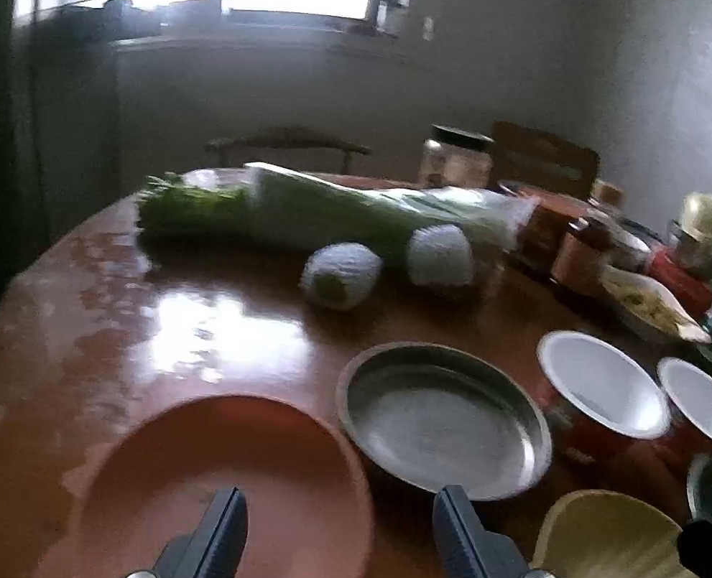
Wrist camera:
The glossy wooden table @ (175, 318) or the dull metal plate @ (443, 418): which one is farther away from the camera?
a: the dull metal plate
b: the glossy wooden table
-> b
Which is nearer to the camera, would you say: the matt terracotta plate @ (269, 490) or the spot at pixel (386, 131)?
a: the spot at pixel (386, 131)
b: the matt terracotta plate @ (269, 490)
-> b
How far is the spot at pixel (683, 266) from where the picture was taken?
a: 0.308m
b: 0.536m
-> b
